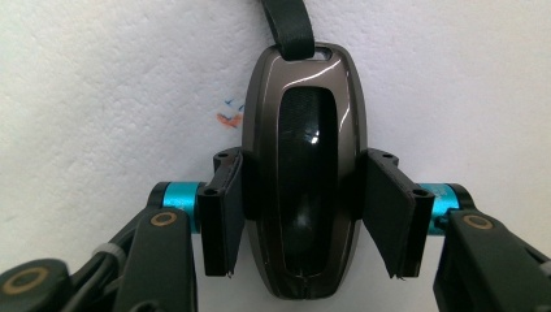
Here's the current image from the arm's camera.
> dist point (346, 144) to point (528, 103), in meters? Use a full sentence.
A string stretched from point (346, 144) to point (528, 103) would measure 0.082 m.
> Determine whether the black strap located at (286, 22) is positioned at a distance of less than 0.17 m from the camera.
yes
> As seen in the photo, which lies farther from the camera: point (528, 103) or point (355, 154)? Use a full sentence.
Of point (528, 103) and point (355, 154), the more distant from the viewpoint is point (528, 103).
